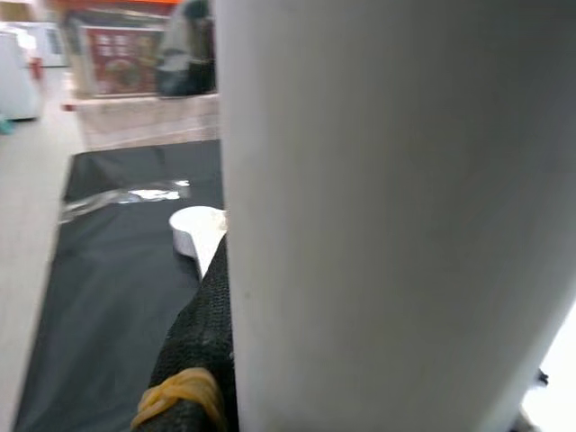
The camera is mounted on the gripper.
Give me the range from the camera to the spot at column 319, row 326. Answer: approximately 0.055 m
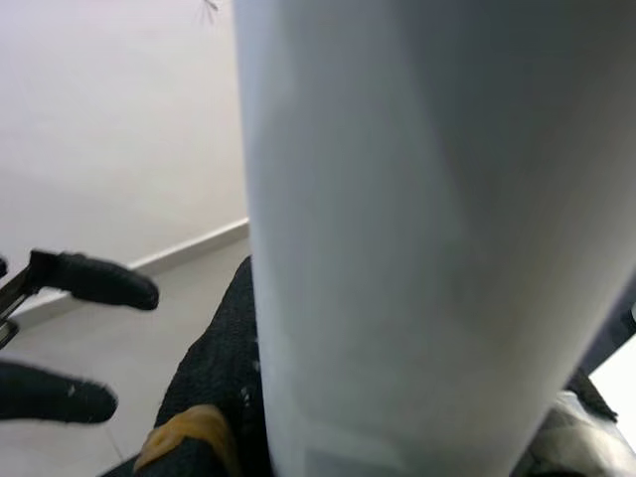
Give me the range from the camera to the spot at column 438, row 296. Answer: approximately 0.050 m
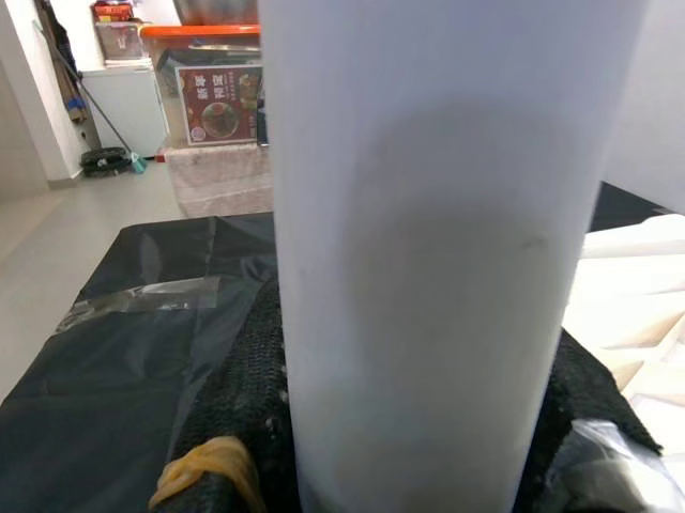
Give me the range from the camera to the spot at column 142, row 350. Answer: approximately 0.390 m
